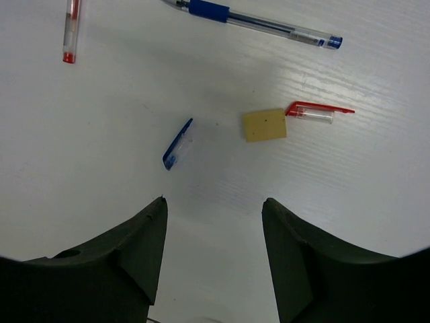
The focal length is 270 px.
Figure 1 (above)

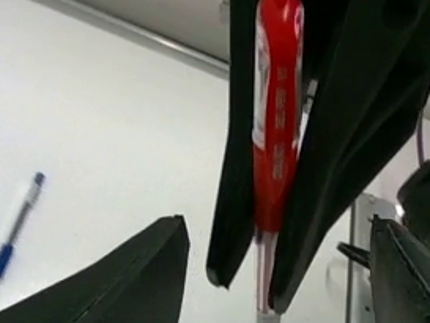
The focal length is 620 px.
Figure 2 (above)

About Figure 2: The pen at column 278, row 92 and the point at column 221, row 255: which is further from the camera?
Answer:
point at column 221, row 255
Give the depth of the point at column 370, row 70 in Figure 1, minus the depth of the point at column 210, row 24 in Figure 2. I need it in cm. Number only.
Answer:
-67.2
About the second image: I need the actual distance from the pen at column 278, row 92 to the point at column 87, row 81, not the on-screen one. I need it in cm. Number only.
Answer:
61.5
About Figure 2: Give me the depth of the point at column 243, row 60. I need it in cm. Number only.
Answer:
15.3
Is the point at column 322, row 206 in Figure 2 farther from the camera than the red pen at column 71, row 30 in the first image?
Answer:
No
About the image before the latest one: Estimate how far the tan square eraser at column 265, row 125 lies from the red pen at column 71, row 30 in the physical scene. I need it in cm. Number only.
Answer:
17.8
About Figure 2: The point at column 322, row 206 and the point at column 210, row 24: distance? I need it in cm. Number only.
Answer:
73.5
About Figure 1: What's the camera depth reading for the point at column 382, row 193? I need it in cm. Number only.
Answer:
21.9
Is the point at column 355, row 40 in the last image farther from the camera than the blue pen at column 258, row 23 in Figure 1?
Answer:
No
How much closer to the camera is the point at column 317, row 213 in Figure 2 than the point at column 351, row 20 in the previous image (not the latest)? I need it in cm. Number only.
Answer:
2.9
